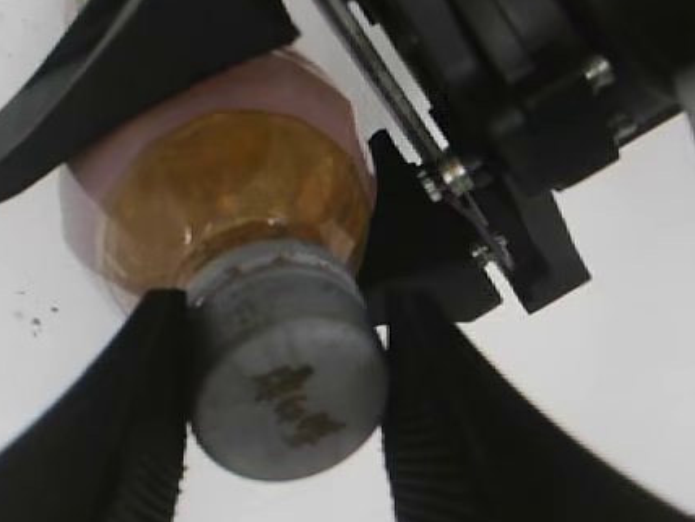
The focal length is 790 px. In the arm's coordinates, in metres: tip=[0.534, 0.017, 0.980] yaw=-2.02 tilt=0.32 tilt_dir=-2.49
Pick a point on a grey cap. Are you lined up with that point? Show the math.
Grey cap: at (286, 371)
Where the gripper would land: (290, 355)
Gap right in the image ≈ -0.004 m
Gap up in the image ≈ 0.009 m (measured in the arm's xy plane; from this camera angle, the point appears below the landing spot)
Image right, in the arm's axes = (cos(yaw), sin(yaw)) = (cos(-2.02), sin(-2.02)) = (-0.434, -0.901)
Image up, in the arm's axes = (-sin(yaw), cos(yaw)) = (0.901, -0.434)
Move = gap right × image right + gap up × image up = -0.004 × (-0.434, -0.901) + 0.009 × (0.901, -0.434) = (0.010, 0.000) m
New position = tip + move = (0.534, 0.017) + (0.010, 0.000) = (0.544, 0.017) m
Distance to move = √(0.010² + 0.000²) = 0.010 m
Lined up (within 0.02 m)? 0.010 < 0.02, so yes
